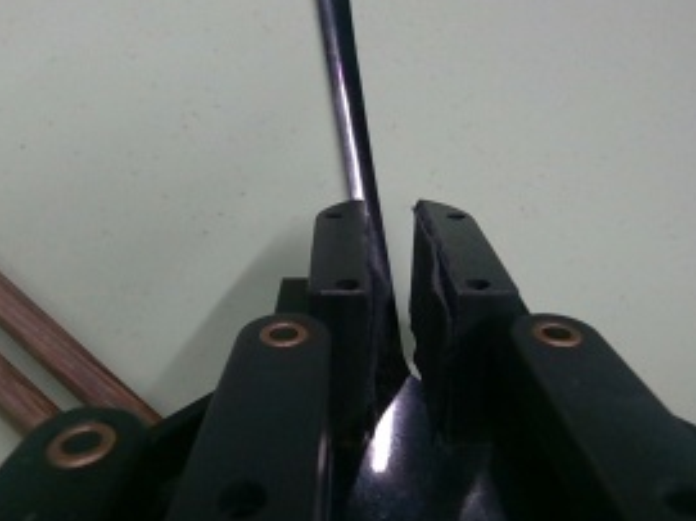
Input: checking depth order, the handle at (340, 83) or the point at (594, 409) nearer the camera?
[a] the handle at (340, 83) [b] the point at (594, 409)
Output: b
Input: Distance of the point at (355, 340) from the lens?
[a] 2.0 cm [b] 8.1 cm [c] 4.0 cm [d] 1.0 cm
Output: b
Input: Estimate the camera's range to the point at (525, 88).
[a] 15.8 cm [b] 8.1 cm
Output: a
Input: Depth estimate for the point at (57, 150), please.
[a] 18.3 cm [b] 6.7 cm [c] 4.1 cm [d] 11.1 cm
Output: d
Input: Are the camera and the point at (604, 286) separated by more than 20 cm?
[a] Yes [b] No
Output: b
